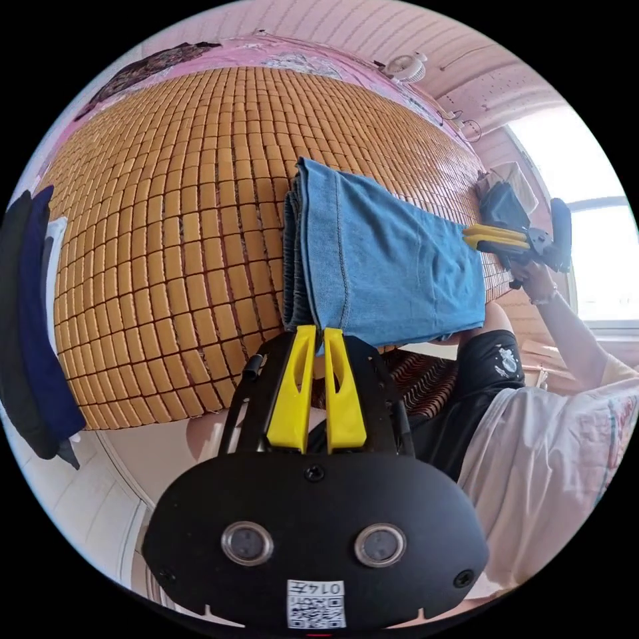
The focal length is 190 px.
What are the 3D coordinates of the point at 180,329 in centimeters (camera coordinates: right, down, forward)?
(-14.9, 0.3, 16.6)

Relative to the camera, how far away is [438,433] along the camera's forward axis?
0.236 metres

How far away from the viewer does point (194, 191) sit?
0.159 meters

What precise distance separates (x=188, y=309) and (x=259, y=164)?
0.211 metres

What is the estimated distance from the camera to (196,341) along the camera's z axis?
0.567 feet

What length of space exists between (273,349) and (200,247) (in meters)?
0.162

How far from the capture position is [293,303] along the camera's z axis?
0.198 metres

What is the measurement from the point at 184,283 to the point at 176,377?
0.333ft

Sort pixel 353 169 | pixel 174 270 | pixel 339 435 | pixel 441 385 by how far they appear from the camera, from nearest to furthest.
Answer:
pixel 339 435 < pixel 174 270 < pixel 353 169 < pixel 441 385

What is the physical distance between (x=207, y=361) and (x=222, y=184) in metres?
0.213

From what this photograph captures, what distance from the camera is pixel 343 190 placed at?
197 mm

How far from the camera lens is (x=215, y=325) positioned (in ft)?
0.593

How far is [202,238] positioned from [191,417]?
207 millimetres

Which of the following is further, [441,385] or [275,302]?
[441,385]

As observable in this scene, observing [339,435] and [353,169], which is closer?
[339,435]

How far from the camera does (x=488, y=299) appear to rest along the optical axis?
44.0cm

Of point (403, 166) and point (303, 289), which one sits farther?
point (403, 166)

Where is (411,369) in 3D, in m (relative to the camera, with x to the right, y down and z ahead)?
(0.249, 0.122, 0.479)

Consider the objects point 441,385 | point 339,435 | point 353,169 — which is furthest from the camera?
point 441,385

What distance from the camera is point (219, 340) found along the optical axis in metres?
0.183

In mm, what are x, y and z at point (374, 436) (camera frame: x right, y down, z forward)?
(19, 40, 60)

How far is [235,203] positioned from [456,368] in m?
0.543

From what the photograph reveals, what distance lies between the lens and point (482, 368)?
32.2 cm
